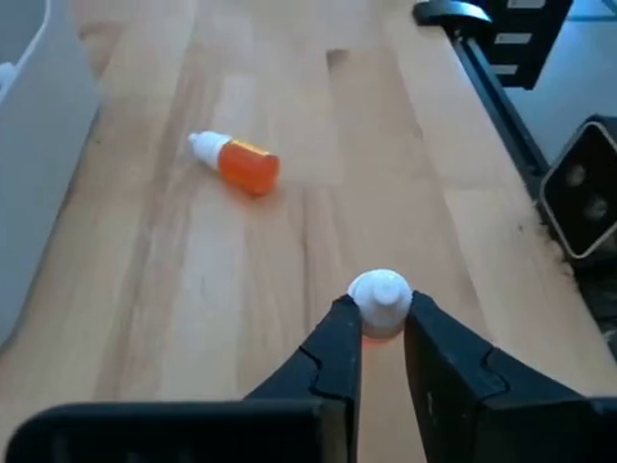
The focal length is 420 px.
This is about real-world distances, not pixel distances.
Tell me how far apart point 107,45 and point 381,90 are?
0.187 meters

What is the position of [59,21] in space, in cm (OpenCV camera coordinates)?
(-11.1, -9.4, 19.5)

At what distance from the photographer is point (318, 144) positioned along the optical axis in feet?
0.726

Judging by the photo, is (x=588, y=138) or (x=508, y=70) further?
(x=508, y=70)

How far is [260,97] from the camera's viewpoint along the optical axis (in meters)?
0.250

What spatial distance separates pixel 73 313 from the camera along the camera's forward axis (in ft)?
0.528

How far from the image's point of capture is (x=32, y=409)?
13.9 centimetres

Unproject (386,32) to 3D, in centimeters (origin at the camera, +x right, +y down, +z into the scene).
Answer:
(5.7, -14.6, 30.3)

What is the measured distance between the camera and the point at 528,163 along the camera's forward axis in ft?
0.699

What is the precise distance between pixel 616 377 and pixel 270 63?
250 mm

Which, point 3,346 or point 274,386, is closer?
point 274,386

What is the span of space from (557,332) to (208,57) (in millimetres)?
256

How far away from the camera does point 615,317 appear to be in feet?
0.499

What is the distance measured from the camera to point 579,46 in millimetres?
1848

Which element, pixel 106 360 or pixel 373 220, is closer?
pixel 106 360

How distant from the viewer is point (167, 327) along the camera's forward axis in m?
0.156

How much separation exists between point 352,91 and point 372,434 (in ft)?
0.635

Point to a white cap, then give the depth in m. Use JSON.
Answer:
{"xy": [377, 299], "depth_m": 0.093}
